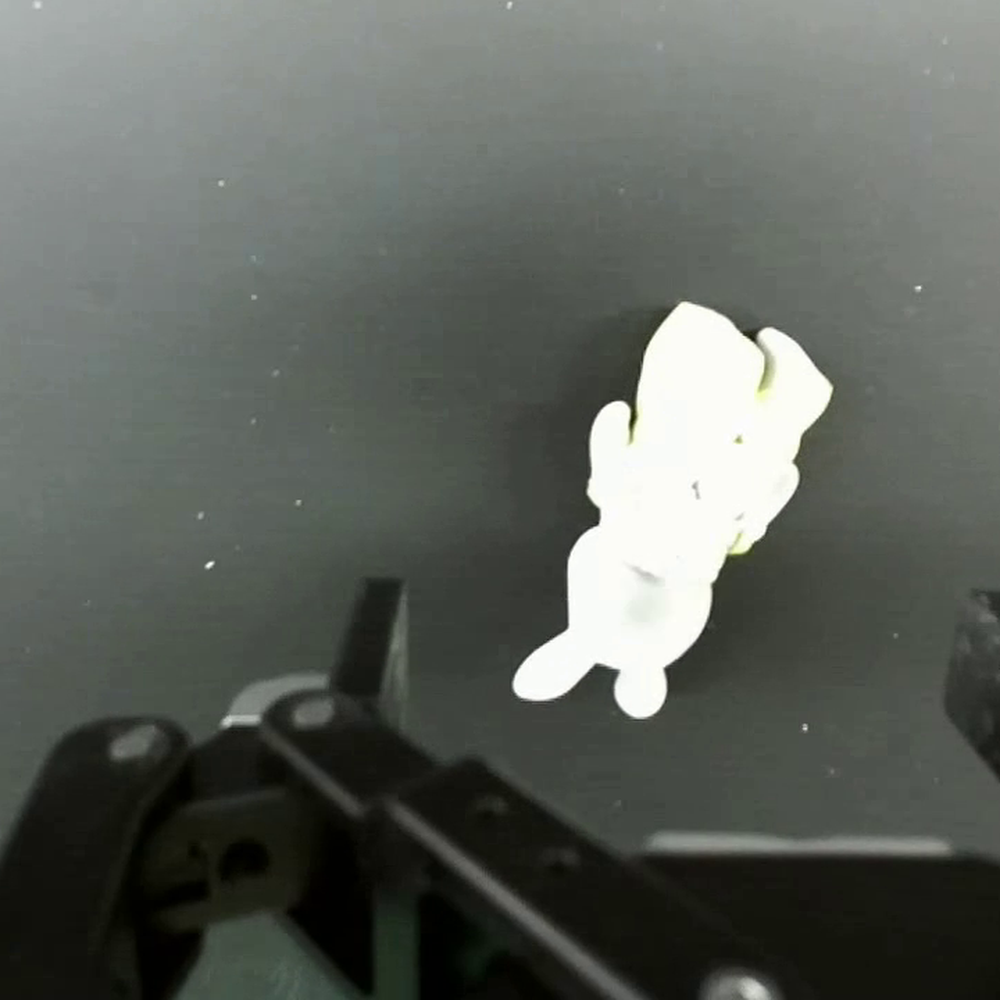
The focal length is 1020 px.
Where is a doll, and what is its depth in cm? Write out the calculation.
Pixel: (675, 486)
Edge pixels: (614, 671), (741, 332)
Size in the image = √((741 - 614)² + (671 - 332)²) = 362 px
True size ≈ 8.1 cm
Depth = focal length · true size / size in the image = 1020 · 8.1 / 362 = 22.8 cm
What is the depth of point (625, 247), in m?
0.22
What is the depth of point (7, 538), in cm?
24.9
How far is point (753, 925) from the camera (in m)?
0.09
